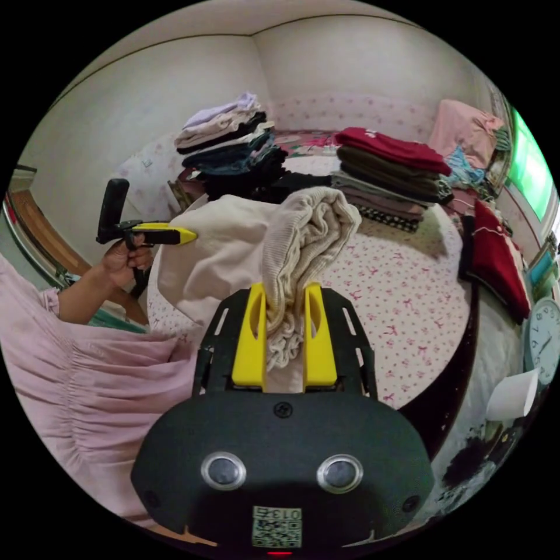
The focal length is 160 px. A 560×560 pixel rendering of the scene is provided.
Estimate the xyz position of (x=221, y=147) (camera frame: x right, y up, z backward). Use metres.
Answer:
(-0.286, 0.658, -0.594)

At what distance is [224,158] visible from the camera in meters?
0.656

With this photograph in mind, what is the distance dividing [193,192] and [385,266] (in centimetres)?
229.5

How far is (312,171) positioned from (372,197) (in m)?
0.557

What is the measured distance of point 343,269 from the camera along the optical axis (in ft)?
1.735

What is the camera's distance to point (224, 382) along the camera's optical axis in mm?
58

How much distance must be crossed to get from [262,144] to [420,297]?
38.35 inches

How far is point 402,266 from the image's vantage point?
1.593 ft

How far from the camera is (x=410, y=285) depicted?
44.7 centimetres

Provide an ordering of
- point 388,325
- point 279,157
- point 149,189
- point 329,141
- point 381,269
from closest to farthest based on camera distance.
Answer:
point 388,325 < point 381,269 < point 279,157 < point 329,141 < point 149,189

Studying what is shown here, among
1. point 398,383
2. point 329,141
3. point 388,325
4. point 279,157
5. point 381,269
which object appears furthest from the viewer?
point 329,141

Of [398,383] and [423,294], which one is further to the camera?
[423,294]

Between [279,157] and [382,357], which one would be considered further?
[279,157]

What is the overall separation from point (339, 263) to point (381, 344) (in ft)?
0.957

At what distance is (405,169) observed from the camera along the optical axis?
403 mm

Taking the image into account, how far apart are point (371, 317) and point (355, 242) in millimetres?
292

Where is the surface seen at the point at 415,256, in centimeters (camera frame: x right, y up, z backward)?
(50.7, 10.6, -49.5)

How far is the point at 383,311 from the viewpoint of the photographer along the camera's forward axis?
429 millimetres

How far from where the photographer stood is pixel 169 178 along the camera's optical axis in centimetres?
179.7

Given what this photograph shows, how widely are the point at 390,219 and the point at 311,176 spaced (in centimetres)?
49.9

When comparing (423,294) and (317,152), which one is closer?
(423,294)

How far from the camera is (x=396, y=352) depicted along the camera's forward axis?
358 mm

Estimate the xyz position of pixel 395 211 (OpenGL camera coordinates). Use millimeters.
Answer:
(467, 299, -538)
